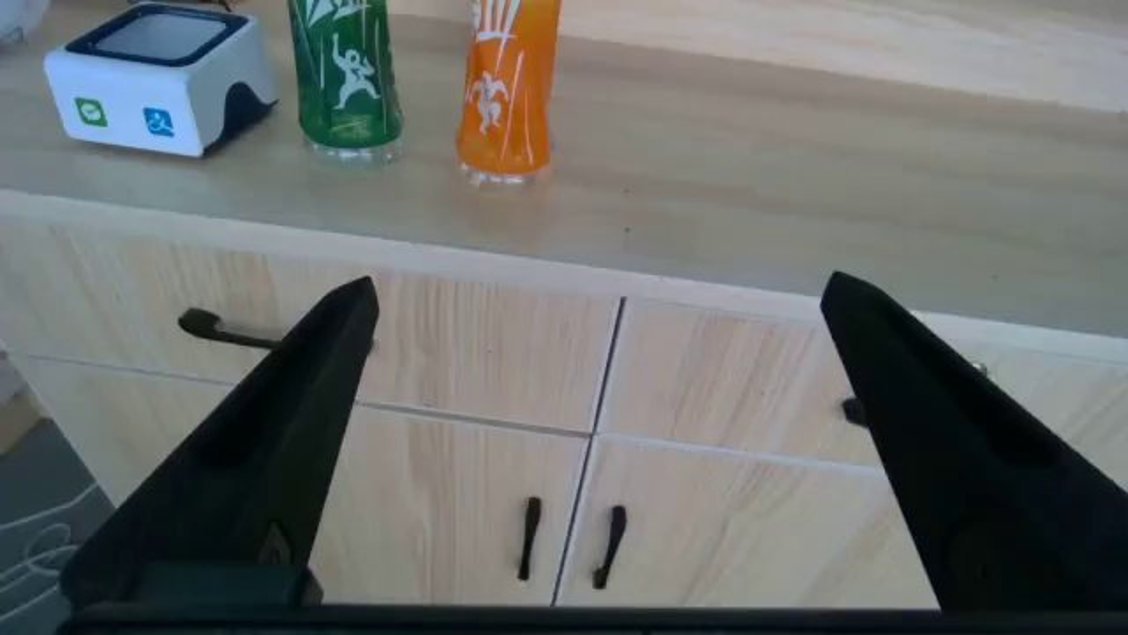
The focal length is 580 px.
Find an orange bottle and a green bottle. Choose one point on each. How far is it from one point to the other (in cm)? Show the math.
Orange bottle: at (503, 133), depth: about 36.4 cm
Green bottle: at (349, 117), depth: about 38.3 cm
Gap in the image plane: about 10.4 cm
Depth gap = 38.3 - 36.4 = 1.9 cm
Straight-line distance = sqrt(gap in the image plane^2 + depth gap^2) = sqrt(10.4^2 + 1.9^2) = 10.6 cm
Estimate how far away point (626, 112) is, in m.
0.533
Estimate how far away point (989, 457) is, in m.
0.077
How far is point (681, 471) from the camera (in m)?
0.482
